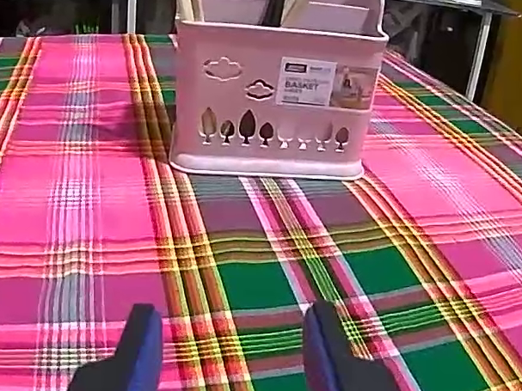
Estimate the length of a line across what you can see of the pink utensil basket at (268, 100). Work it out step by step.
Physical span ≈ 13.8 cm
Opposite edges: (176, 67), (376, 77)
Apparent span = sqrt((376 - 176)^2 + (77 - 67)^2) = 200 px
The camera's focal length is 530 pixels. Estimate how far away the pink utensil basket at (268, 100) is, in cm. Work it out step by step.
Distance = focal length * physical span / apparent span = 530 * 13.8 / 200 = 36.6 cm
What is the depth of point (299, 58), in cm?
34.4
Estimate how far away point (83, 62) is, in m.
0.585
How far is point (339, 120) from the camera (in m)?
0.370
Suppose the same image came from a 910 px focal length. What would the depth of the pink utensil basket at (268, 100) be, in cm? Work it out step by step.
Distance = focal length * physical span / apparent span = 910 * 13.8 / 200 = 62.8 cm
